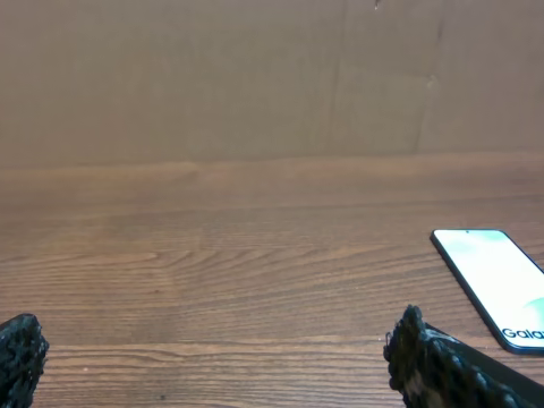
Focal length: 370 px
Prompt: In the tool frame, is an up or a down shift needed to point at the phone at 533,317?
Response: down

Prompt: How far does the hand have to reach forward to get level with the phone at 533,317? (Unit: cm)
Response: 15.5

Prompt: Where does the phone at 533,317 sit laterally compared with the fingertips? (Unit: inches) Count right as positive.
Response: 9.9

